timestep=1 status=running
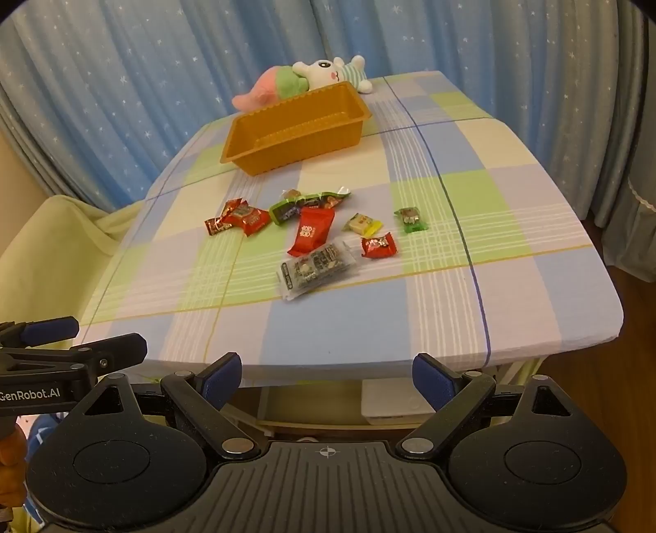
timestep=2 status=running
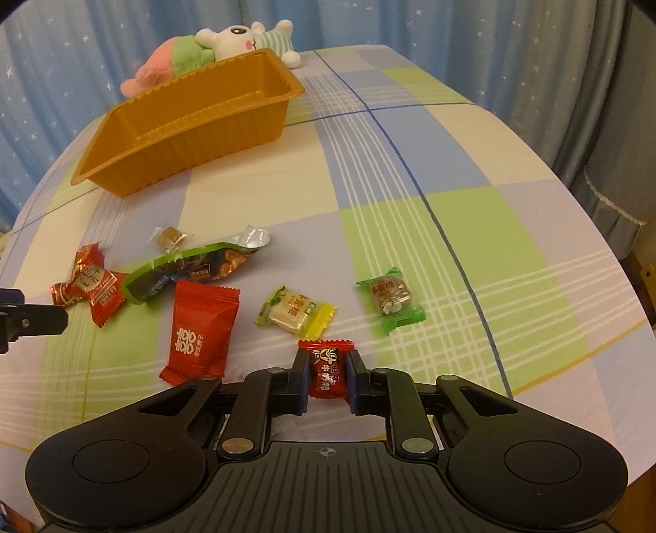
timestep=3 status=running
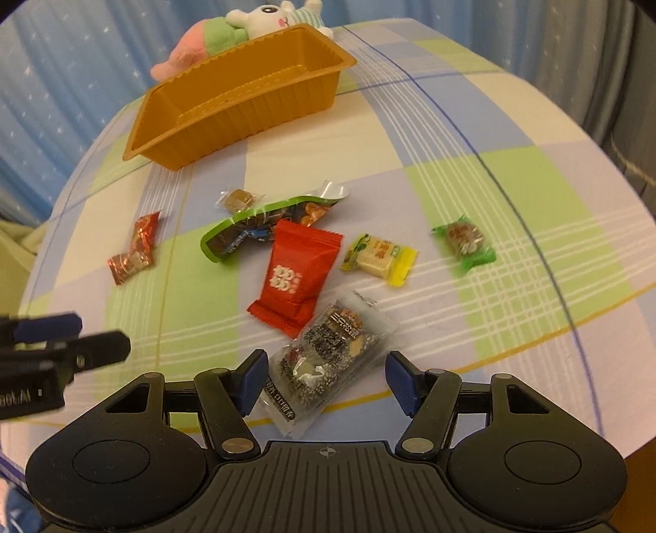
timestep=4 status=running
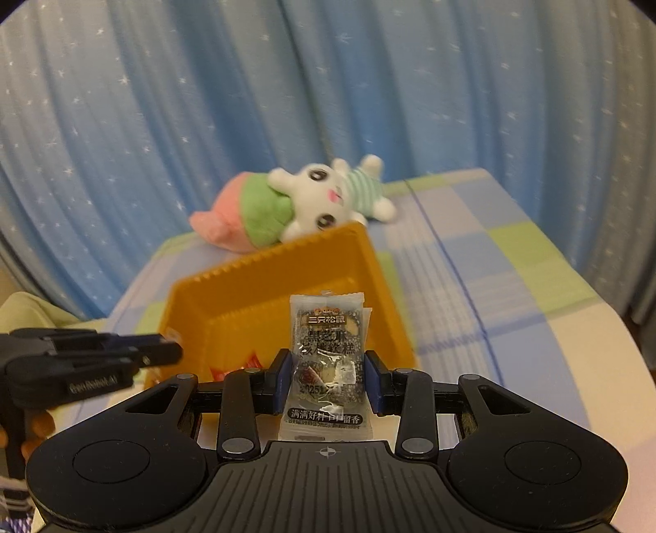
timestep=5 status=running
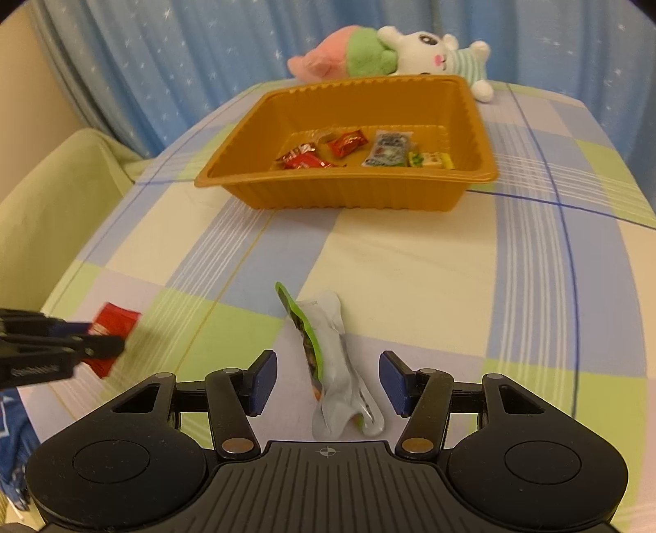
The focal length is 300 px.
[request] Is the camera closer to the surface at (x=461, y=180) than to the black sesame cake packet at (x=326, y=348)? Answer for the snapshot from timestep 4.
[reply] No.
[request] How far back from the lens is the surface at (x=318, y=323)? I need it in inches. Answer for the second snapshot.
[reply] 7.3
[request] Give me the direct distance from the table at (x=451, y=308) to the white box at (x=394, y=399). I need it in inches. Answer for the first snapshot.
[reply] 18.8
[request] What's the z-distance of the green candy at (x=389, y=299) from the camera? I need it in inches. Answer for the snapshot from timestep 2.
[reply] 7.0
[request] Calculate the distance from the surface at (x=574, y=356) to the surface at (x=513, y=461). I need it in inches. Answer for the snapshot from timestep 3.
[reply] 6.0
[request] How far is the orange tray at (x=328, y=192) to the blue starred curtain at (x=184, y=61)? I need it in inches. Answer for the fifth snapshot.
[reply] 34.2
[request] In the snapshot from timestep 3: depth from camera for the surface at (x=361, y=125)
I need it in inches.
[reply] 11.5
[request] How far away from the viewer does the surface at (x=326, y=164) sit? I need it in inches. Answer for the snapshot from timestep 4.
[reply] 25.2
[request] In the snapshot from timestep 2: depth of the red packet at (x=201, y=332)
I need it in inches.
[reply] 6.4
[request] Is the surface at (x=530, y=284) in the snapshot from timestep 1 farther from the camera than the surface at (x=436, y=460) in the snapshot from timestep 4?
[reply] Yes.
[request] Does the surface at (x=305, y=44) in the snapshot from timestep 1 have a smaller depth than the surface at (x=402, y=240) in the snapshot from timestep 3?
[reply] No.
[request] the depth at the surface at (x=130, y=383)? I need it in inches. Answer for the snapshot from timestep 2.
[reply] 6.9
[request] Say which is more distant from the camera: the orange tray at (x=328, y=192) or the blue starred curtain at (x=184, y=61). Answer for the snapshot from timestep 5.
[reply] blue starred curtain
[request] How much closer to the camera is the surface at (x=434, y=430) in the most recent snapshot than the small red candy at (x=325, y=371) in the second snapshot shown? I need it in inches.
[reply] 2.9
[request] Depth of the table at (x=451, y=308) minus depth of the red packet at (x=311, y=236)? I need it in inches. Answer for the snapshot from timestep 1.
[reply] -3.2
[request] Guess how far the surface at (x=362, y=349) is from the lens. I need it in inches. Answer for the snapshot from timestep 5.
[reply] 8.1
